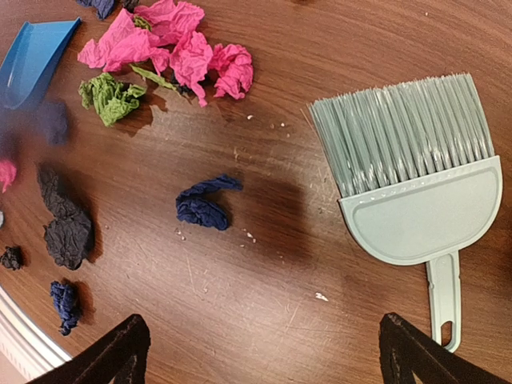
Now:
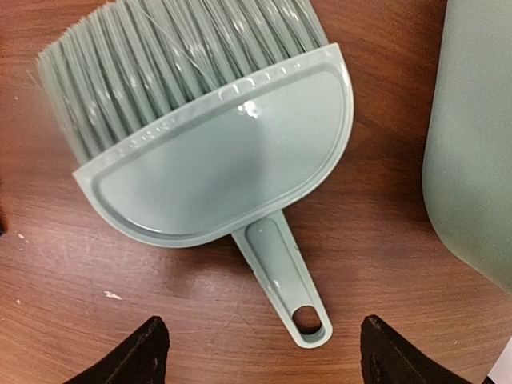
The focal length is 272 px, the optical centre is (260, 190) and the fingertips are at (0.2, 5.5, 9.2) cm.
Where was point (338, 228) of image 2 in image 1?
[478, 270]
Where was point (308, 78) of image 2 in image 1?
[482, 174]
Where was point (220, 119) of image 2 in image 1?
[434, 191]
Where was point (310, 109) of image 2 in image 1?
[480, 193]
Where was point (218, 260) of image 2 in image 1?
[410, 279]
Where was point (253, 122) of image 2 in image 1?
[451, 195]
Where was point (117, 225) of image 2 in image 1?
[362, 241]
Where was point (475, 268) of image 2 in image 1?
out of view
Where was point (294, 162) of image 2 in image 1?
[468, 223]
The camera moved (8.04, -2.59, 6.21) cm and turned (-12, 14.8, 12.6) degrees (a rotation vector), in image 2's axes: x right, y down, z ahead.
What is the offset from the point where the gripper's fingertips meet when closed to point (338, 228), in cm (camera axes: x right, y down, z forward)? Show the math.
Same point in image 1: (478, 270)
Lens distortion: too large to triangulate
Estimated depth ≈ 12.2 cm
Right of the camera ≈ 3.7 cm
Down from the camera ≈ 1.8 cm
From the fingertips = (right, down, depth) - fingertips = (3.7, 1.8, 12.2) - (0.2, 5.5, 9.2) = (3.5, -3.7, 3.0) cm
Between the fingers? no
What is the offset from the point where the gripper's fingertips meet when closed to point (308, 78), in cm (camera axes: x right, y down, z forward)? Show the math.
Same point in image 1: (482, 174)
Lens distortion: too large to triangulate
Estimated depth ≈ 10.0 cm
Right of the camera ≈ 1.9 cm
Down from the camera ≈ -4.4 cm
From the fingertips = (right, down, depth) - fingertips = (1.9, -4.4, 10.0) - (0.2, 5.5, 9.2) = (1.7, -9.9, 0.8) cm
Between the fingers? no
